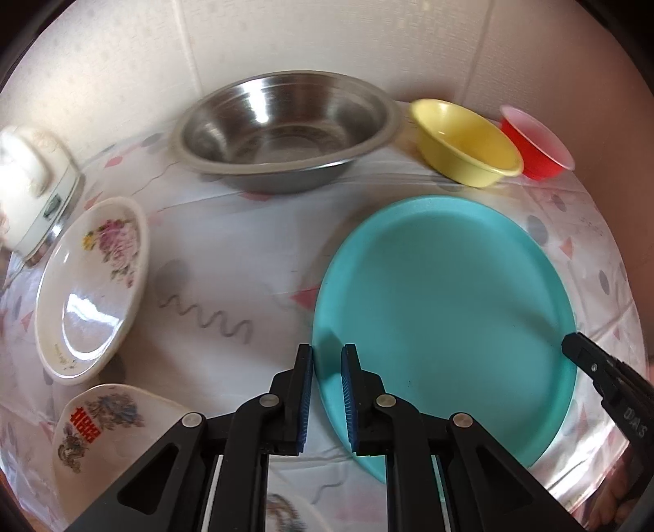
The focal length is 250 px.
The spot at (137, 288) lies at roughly 12.2 centimeters from the camera.
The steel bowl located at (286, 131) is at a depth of 20.6 centimeters.
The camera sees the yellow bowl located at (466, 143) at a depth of 20.4 centimeters.
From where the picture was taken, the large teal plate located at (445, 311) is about 14.0 centimeters away.
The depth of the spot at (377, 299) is 14.1 centimeters.
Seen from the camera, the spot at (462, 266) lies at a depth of 15.1 centimeters.
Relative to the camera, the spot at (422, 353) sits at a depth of 13.1 centimeters.
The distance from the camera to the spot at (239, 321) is 13.5 centimeters.
